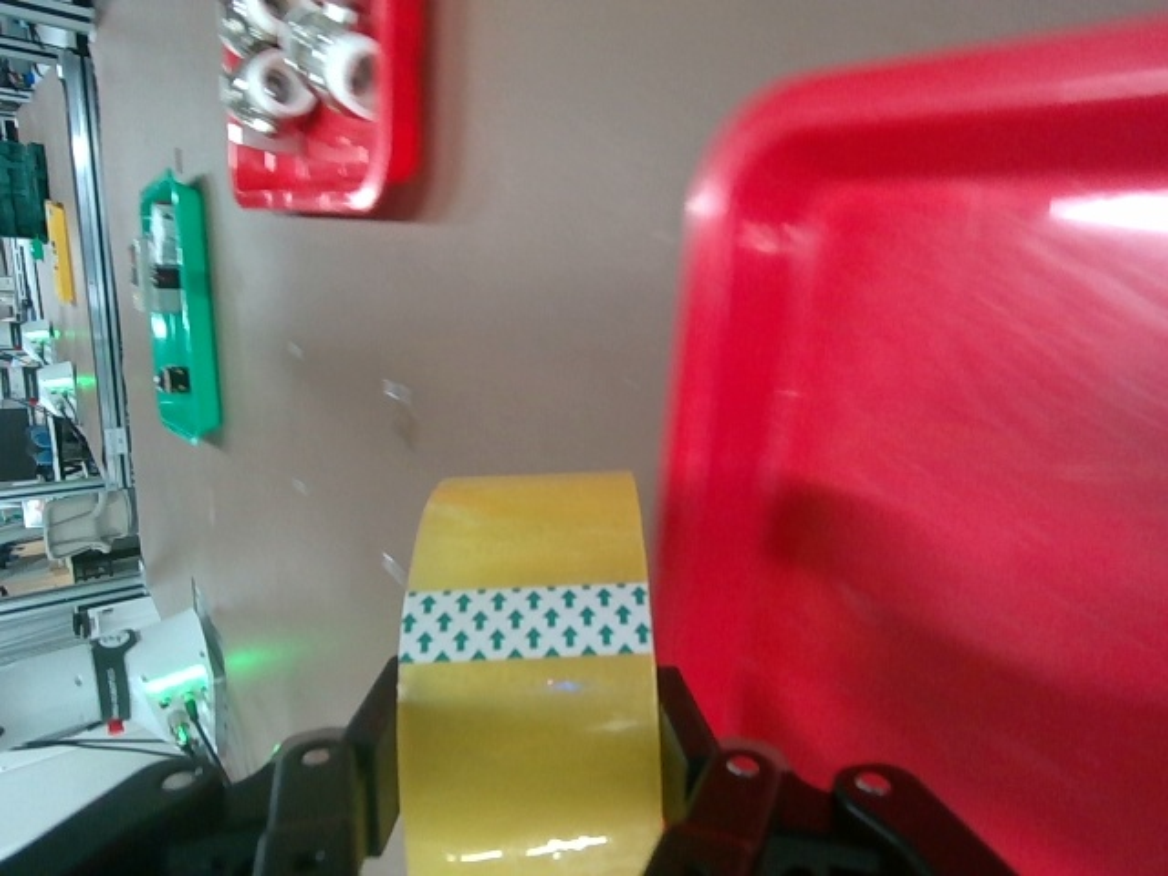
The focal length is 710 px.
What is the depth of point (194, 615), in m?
1.10
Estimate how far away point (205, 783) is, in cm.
10.8
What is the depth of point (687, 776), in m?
0.12
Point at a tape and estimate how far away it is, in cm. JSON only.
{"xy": [530, 743], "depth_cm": 13.9}
